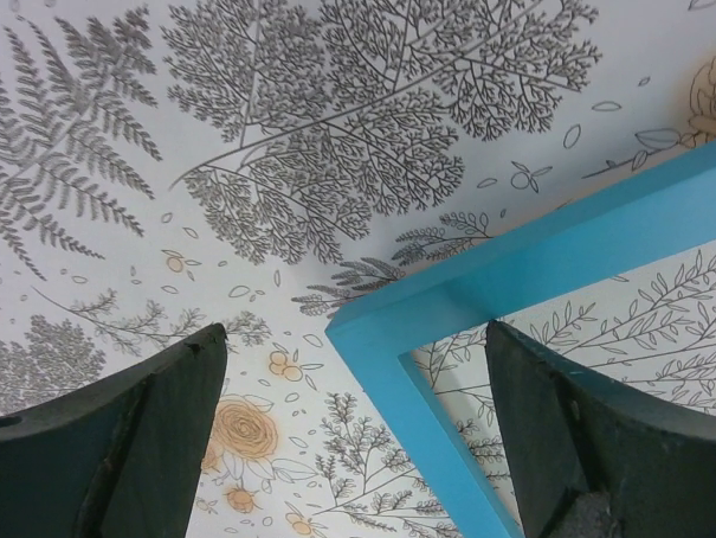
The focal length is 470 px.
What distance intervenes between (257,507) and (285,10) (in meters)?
0.248

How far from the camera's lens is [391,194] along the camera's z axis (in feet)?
0.549

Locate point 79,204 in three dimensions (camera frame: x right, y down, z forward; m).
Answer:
(-0.124, -0.029, 0.207)

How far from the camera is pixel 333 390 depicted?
0.211 metres

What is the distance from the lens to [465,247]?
16.7 cm

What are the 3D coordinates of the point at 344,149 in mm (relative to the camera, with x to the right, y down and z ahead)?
(-5, -42, 165)

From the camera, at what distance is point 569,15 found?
0.132 meters

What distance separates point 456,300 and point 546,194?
0.151 ft

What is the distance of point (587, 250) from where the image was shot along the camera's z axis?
134 millimetres

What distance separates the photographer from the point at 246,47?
0.160 m

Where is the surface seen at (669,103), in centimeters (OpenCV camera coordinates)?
(9.1, -4.8, 13.4)

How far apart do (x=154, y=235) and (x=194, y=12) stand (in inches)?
3.60

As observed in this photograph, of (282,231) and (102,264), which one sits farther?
(102,264)

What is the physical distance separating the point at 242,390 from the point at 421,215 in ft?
0.416

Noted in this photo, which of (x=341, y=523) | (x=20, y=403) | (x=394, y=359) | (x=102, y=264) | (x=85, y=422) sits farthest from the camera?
(x=20, y=403)

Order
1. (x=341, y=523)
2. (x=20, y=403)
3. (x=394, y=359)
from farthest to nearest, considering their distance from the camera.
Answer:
(x=20, y=403), (x=341, y=523), (x=394, y=359)

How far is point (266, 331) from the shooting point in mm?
208

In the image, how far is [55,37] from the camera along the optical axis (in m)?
0.178

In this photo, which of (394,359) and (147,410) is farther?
(394,359)

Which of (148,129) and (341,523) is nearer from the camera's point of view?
(148,129)

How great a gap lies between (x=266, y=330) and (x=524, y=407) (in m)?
0.125

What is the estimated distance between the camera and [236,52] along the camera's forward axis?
0.162 meters
